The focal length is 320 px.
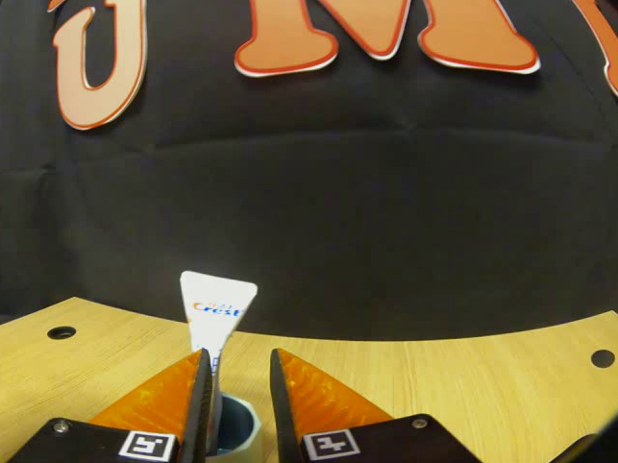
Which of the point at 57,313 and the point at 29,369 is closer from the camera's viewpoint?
the point at 29,369

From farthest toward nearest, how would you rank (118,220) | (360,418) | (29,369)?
(118,220), (29,369), (360,418)

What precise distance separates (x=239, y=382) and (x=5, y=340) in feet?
1.331

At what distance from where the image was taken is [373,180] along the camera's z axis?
1.040 feet

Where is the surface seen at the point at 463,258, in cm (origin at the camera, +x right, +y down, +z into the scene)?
(18.2, 3.6, 32.3)

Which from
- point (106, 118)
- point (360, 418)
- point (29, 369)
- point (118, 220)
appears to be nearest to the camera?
point (360, 418)

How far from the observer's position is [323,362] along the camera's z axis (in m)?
0.357

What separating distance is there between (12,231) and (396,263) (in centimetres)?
73.2

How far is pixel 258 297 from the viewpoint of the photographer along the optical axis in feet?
1.322

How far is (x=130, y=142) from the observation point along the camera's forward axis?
369 mm

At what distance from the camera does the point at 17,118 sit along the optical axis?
15.48 inches

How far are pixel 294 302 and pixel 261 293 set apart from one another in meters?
0.046

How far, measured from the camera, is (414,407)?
0.254 metres

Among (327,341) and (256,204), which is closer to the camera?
(256,204)

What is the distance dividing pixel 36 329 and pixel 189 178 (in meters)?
0.415

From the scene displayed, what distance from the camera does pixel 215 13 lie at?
28.0cm

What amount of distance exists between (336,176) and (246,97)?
0.469 feet

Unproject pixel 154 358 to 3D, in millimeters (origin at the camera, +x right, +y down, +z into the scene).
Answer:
(-195, 198, 341)

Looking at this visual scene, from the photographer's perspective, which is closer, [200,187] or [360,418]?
[360,418]

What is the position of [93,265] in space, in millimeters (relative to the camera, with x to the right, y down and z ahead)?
(-395, 78, 469)

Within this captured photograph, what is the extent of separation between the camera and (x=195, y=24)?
0.289 meters

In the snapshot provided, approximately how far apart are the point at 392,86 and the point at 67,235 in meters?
0.617

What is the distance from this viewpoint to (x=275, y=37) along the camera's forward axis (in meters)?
0.279
